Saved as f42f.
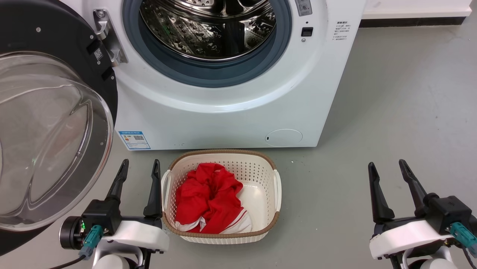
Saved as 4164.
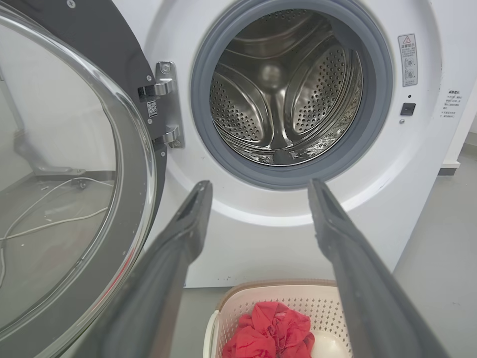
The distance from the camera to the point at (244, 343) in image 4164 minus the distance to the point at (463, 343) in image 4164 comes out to -70 millimetres.
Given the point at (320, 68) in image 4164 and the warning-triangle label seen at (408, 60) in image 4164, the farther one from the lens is the point at (320, 68) in image 4164.
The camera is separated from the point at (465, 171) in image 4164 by 1150 millimetres.
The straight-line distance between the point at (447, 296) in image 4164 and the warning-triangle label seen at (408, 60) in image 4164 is 639 millimetres.
